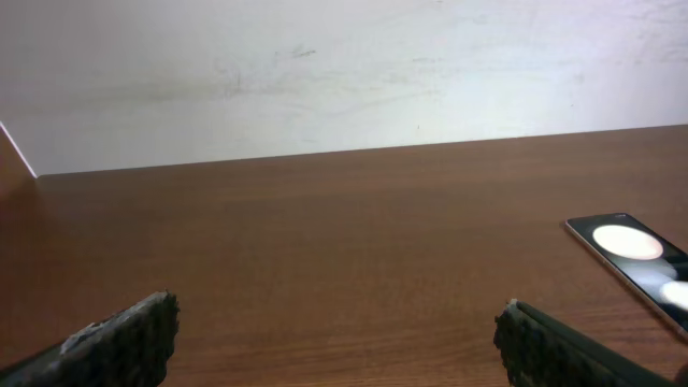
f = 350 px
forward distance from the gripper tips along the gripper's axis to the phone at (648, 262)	0.190 metres
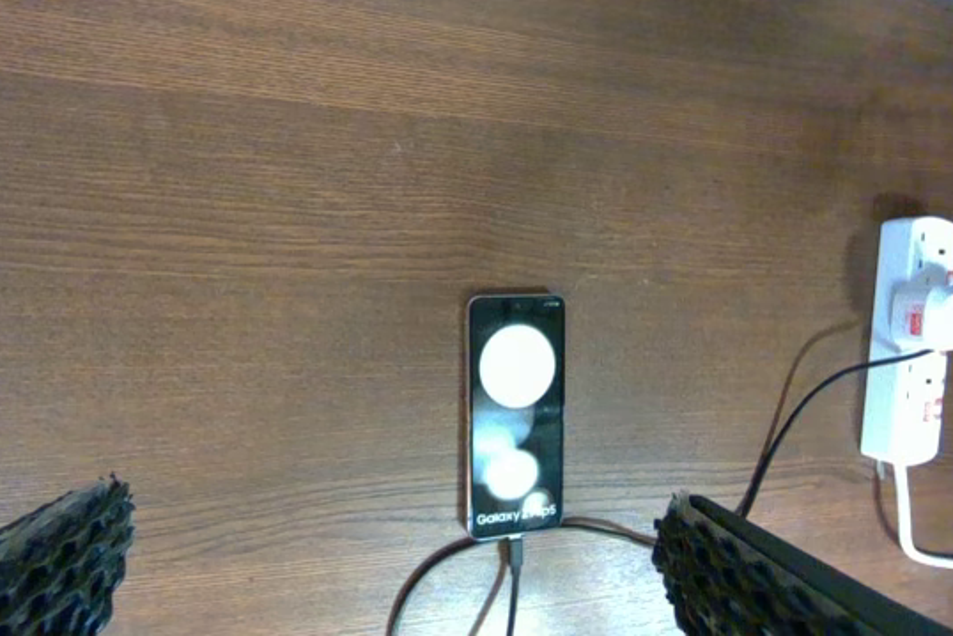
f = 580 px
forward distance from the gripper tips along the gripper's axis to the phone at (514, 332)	0.268 metres
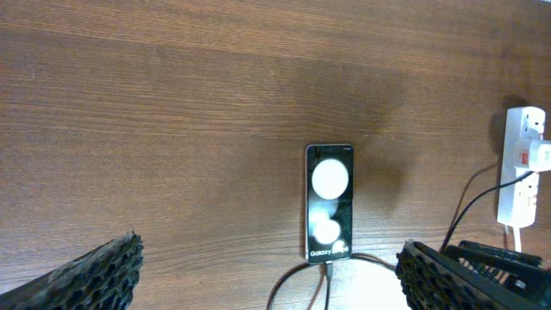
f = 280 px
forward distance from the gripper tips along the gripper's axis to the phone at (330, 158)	0.271 metres
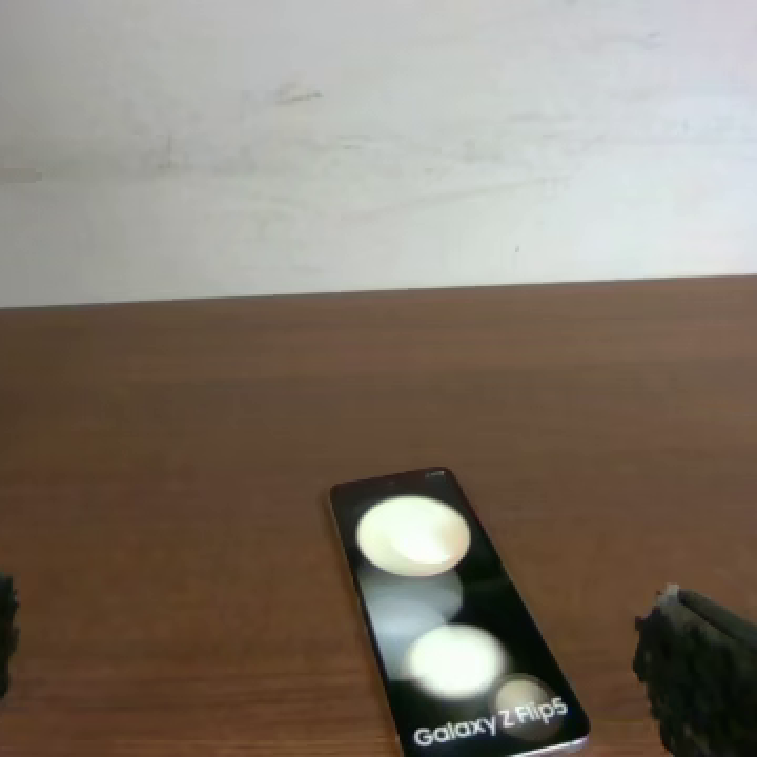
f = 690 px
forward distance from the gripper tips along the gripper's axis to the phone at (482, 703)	0.108 metres
